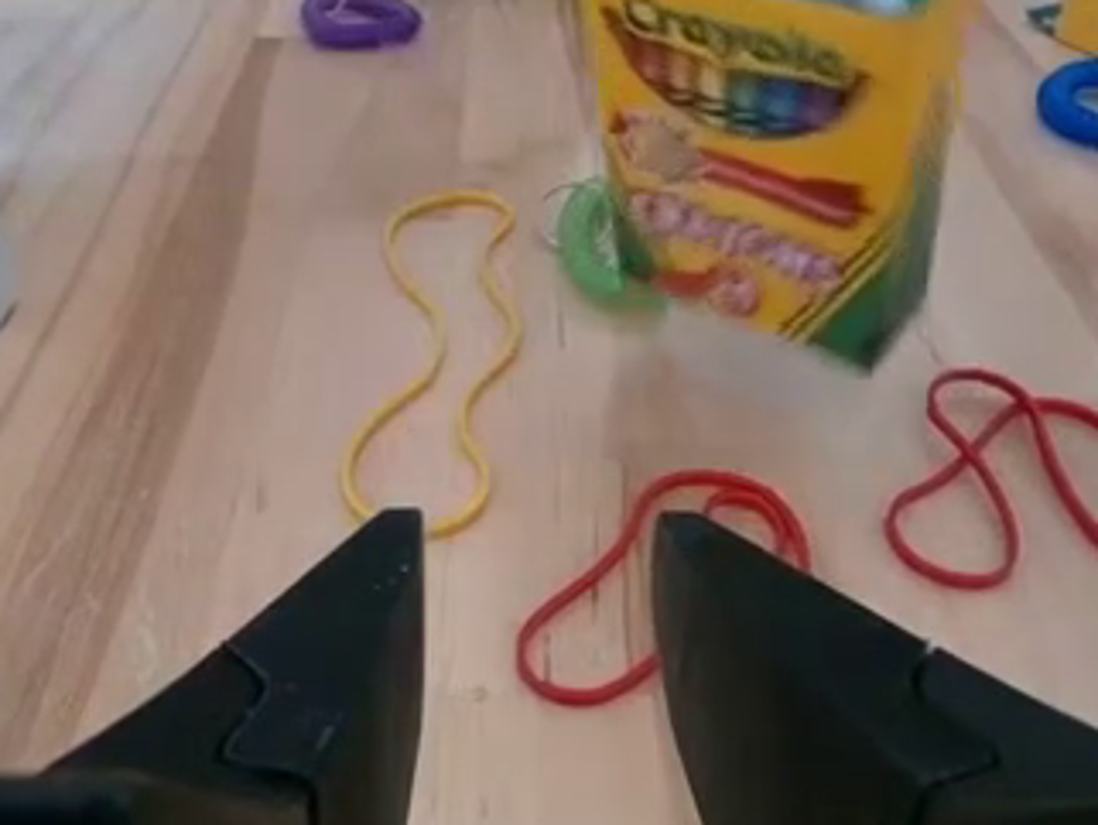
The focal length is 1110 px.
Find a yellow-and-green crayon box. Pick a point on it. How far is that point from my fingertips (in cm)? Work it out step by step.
Where the fingertips would meet: at (545, 570), depth ≈ 11.0 cm
Yellow-and-green crayon box: at (771, 8), depth ≈ 21.0 cm
Forward = object depth - fingertip depth = 21.0 - 11.0 = 10.0 cm
Right of the fingertips ≈ 5.2 cm
Down from the fingertips ≈ -8.9 cm
Total distance = √(forward² + right² + down²) = √(10.0² + 5.2² + (-8.9)²) = 14.4 cm
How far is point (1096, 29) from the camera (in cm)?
43.9
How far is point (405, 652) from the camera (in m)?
0.090
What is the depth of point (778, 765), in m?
0.076
